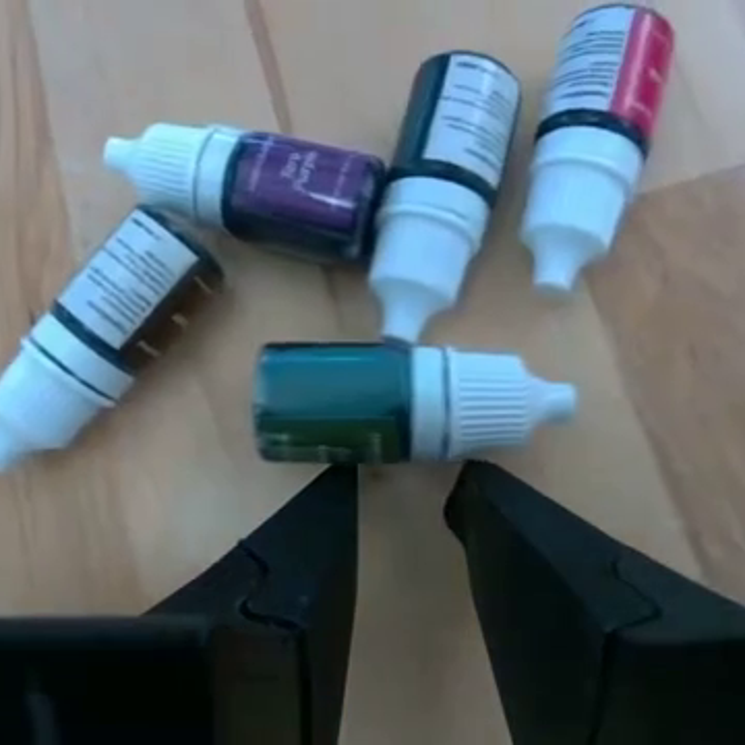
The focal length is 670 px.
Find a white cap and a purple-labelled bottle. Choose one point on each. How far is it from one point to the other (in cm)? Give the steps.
White cap: pixel (588, 162), depth ≈ 10.2 cm
Purple-labelled bottle: pixel (284, 189), depth ≈ 10.4 cm
Gap in the image plane ≈ 4.7 cm
Depth gap = 10.4 − 10.2 = 0.2 cm
Distance = √(gap in the image plane² + depth gap²) = √(4.7² + 0.2²) = 4.7 cm
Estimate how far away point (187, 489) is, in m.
0.114
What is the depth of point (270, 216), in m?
0.106
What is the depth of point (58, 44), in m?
0.131
